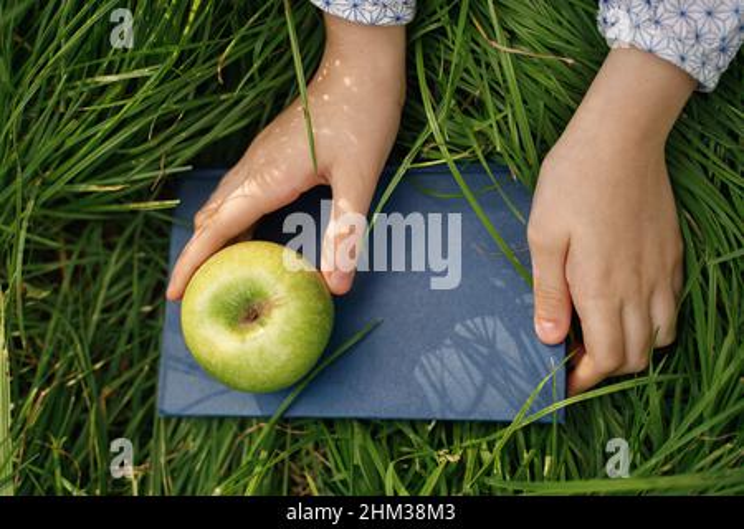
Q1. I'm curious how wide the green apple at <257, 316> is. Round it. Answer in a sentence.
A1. The width across the green apple at <257, 316> works out to 7 cm.

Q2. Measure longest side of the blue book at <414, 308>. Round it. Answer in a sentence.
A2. The actual length of the blue book at <414, 308> is close to 19 cm.

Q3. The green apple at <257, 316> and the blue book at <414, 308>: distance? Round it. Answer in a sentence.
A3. The green apple at <257, 316> and the blue book at <414, 308> sit about 9 cm from each other.

